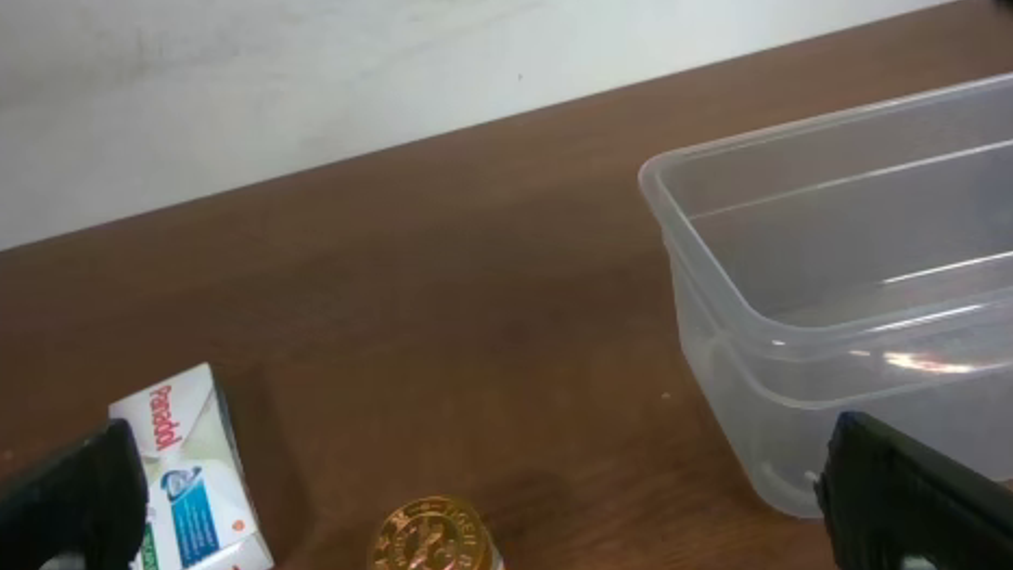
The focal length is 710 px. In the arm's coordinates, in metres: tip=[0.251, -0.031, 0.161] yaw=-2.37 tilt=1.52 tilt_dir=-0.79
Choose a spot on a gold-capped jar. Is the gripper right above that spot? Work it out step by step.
Gold-capped jar: pixel (432, 553)
Going straight down, the gripper lands: below the picture
Gap right in the picture: about -0.041 m
Gap up in the picture: about 0.072 m
Picture right, in the arm's axes = (cos(yaw), sin(yaw)) = (cos(-2.37), sin(-2.37)) = (-0.717, -0.697)
Picture up, in the arm's axes = (-sin(yaw), cos(yaw)) = (0.697, -0.717)
Move = gap right * picture right + gap up * picture up = -0.041 * (-0.717, -0.697) + 0.072 * (0.697, -0.717) = (0.080, -0.023) m
Target = tip + move = (0.251, -0.031) + (0.080, -0.023) = (0.331, -0.054) m
Length of the move = sqrt(0.080^2 + (-0.023)^2) = 0.083 m
Lined up (within 0.02 m)? 0.083 >= 0.02, so no
